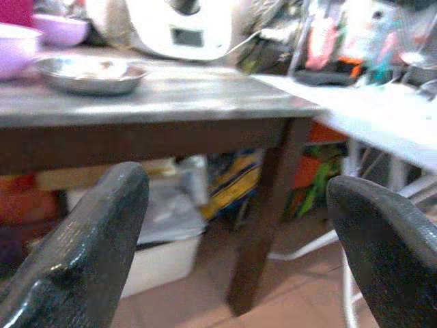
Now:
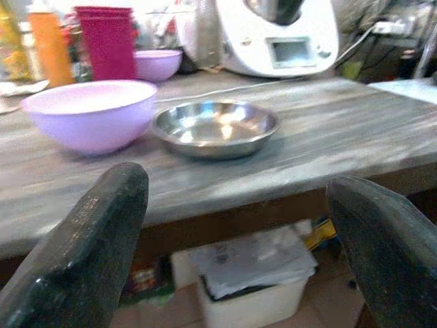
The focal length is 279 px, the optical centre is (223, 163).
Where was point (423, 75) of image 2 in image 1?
[292, 74]
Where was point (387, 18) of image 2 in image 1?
[272, 27]
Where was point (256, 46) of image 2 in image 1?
[158, 28]
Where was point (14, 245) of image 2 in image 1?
out of view
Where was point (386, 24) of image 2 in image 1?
[270, 31]
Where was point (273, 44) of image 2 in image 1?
[175, 30]
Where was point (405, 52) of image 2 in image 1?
[280, 55]
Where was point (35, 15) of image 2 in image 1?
out of view
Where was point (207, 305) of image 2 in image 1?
hidden
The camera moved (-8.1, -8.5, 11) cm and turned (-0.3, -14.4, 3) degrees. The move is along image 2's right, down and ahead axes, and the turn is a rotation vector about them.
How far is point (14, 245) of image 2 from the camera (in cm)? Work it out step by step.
In image 1: out of view, so can't triangulate
Depth ≈ 20.6 cm
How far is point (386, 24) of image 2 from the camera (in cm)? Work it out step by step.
In image 1: (270, 31)
Lens distortion: small
Corrected for the turn = (270, 31) rotated by (0.3, 14.4, -3) degrees = (339, 15)
Shift in x = 339 − 386 = -47 px
Pixels from centre = 339 − 223 = 116 px
Depth = (focal length × move right − pixels from centre × move ahead) / shift = (279 × (-8.1) − 116 × 11) / (-47) = (-2259.9 − 1276) / (-47) = -3535.9 / (-47) = 75.2 cm
